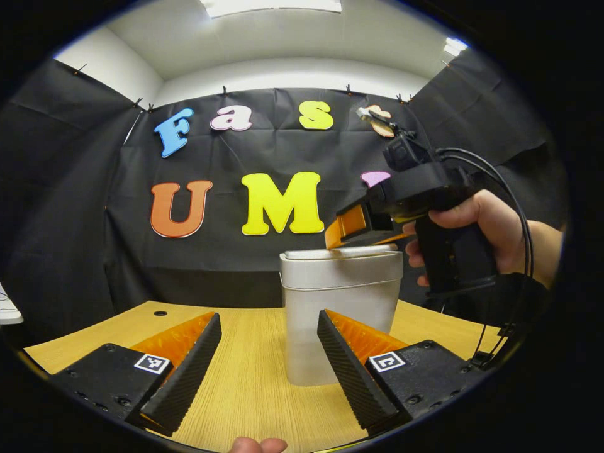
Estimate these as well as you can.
what is distance of the spot at (128, 268) to the camera
Report lengths in cm. Just the number. 62.0
What's the distance between the spot at (271, 119) and the spot at (259, 229) in cm? Just the number. 63.3
Distance of the spot at (228, 348) from the lens in cm? Just the number. 37.1
